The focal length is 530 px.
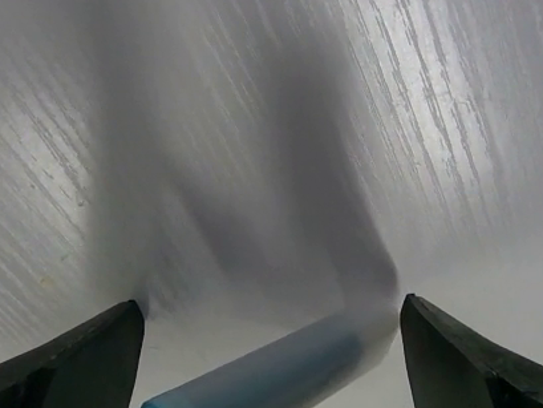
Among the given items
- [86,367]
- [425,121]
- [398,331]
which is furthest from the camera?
[398,331]

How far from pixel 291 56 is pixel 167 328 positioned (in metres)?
0.085

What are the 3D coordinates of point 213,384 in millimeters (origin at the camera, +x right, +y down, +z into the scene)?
(-12, 38, 109)

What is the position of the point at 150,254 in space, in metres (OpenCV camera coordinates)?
(-0.033, 0.014, 0.143)

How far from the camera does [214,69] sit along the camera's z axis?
122 mm

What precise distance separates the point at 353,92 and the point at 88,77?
6.1 centimetres

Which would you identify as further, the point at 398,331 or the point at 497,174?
the point at 398,331

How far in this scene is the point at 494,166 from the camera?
0.448 ft

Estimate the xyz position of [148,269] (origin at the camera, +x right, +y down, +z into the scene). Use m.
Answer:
(-0.034, 0.018, 0.145)

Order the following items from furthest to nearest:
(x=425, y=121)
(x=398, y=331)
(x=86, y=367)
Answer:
1. (x=398, y=331)
2. (x=425, y=121)
3. (x=86, y=367)

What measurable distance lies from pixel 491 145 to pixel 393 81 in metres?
0.032

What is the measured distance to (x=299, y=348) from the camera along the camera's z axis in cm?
14.1

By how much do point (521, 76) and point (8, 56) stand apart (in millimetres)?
118

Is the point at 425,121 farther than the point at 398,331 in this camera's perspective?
No

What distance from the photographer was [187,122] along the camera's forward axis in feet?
0.418

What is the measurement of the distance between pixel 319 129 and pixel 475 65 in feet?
0.131

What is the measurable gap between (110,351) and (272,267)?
0.048m

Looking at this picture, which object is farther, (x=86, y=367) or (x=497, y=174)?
(x=497, y=174)

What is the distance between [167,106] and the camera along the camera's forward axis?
0.125m

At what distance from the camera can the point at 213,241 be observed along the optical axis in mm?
142

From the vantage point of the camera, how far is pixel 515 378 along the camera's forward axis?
0.083 m

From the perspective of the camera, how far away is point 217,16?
0.117m

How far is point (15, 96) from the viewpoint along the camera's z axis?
0.402 feet
